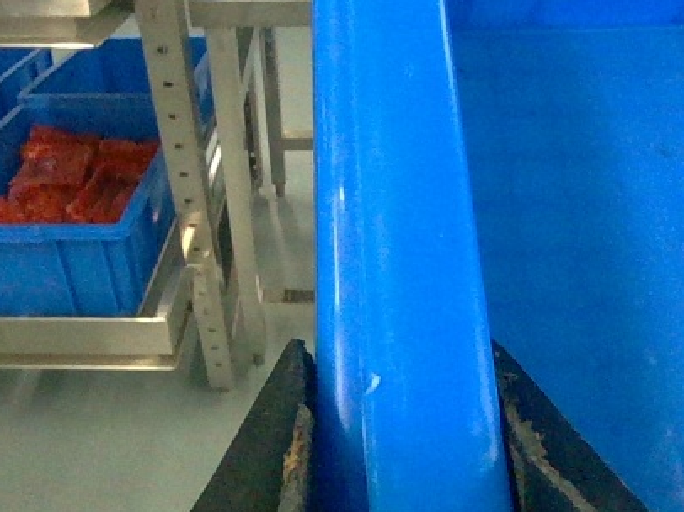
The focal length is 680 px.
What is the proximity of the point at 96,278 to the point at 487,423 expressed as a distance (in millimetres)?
971

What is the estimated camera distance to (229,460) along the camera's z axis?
74 millimetres

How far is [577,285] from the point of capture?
25.5 cm

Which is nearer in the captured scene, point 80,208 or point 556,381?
point 556,381

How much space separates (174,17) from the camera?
81.6cm

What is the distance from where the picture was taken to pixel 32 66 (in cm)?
155.5

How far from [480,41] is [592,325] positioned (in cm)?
12.8

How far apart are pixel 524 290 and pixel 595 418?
50mm

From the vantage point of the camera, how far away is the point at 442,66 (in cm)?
9.5

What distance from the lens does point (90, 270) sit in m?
0.967

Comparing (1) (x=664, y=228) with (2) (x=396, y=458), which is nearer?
(2) (x=396, y=458)

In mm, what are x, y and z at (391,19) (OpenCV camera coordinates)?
(7, -35, 99)

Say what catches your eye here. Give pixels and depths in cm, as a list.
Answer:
- rack (66,337): 101.0 cm

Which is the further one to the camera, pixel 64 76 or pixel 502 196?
pixel 64 76

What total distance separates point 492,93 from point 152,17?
64.1 centimetres

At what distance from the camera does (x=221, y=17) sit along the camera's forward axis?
87.4 centimetres

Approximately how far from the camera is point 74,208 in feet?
3.723

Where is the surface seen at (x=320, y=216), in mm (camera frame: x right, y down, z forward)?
(-3, -6, 94)
